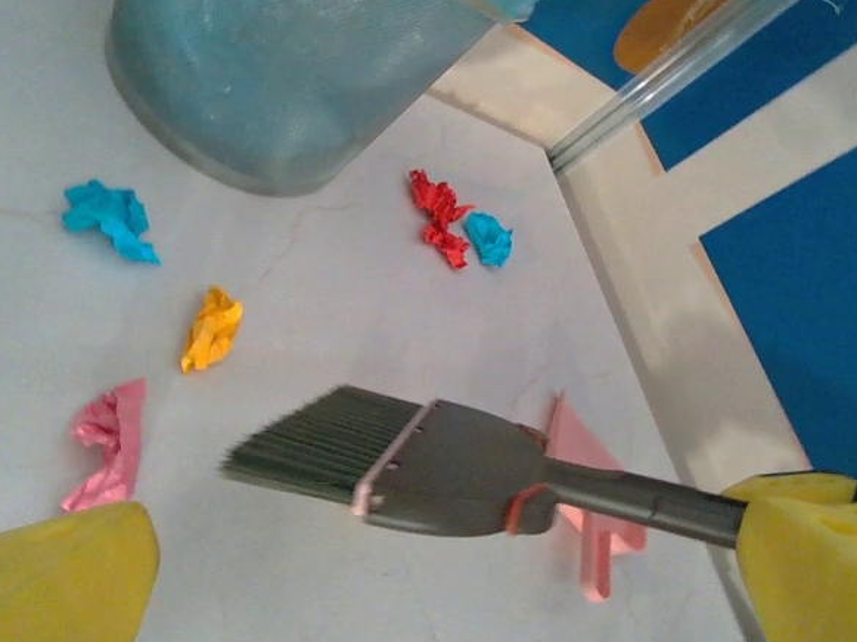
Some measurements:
When the wrist drifts left in the image from above the flat pink dustpan located at x=596, y=554, is it going away from or toward the bristles located at x=317, y=440?
toward
If a depth cutoff kept only the closer of the bristles located at x=317, y=440 and the flat pink dustpan located at x=596, y=554, would the bristles located at x=317, y=440 be cut out?
no
If this photo were printed on thin paper and viewed through the back against a light, would the bristles located at x=317, y=440 appear to the left or right of the flat pink dustpan located at x=596, y=554?
right
If a depth image from this camera shows near things brighter, would the bristles located at x=317, y=440 appear brighter than the flat pink dustpan located at x=596, y=554?
yes
